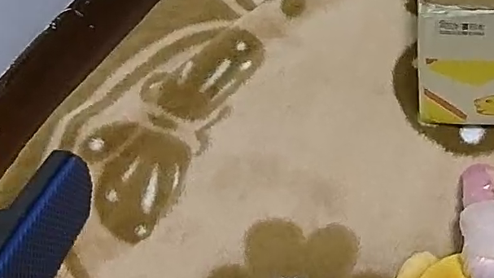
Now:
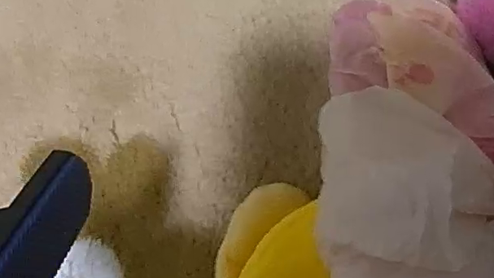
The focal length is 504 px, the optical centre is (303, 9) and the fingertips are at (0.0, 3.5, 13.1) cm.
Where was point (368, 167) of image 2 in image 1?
[492, 230]
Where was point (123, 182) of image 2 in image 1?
[321, 249]
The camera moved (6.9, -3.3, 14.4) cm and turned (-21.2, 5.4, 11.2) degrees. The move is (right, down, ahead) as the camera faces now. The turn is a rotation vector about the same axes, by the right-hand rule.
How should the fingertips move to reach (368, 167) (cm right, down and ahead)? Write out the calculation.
In image 1: (492, 230)
Lens distortion: too large to triangulate
Depth by eye ≈ 11.0 cm
Right of the camera ≈ 1.5 cm
Down from the camera ≈ 3.6 cm
Offset = (right, down, depth) − fingertips = (1.5, 3.6, 11.0) − (0.0, 3.5, 13.1) = (1.5, 0.1, -2.1) cm
Is that point where the fingertips would close? yes
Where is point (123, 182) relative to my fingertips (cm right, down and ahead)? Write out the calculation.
In image 1: (321, 249)
Lens distortion: too large to triangulate
Depth by eye ≈ 17.0 cm
Right of the camera ≈ -6.6 cm
Down from the camera ≈ 6.4 cm
Offset = (right, down, depth) − fingertips = (-6.6, 6.4, 17.0) − (0.0, 3.5, 13.1) = (-6.6, 2.9, 3.9) cm
Is that point where the fingertips would close? no
